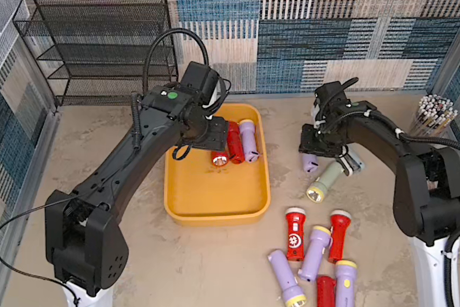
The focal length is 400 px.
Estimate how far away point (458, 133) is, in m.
1.160
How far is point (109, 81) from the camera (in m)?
1.206
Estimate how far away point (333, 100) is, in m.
0.861
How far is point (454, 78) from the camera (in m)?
1.167
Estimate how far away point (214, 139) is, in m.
0.791
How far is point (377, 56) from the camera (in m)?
1.165
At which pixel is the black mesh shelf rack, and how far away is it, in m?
(95, 44), 1.114 m
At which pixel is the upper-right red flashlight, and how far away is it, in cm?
(339, 221), 92.6 cm
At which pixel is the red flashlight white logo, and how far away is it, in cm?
(295, 218), 93.4 cm
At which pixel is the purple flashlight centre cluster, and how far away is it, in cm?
(319, 240), 89.8 cm
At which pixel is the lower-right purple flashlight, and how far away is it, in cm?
(346, 271), 84.4 cm
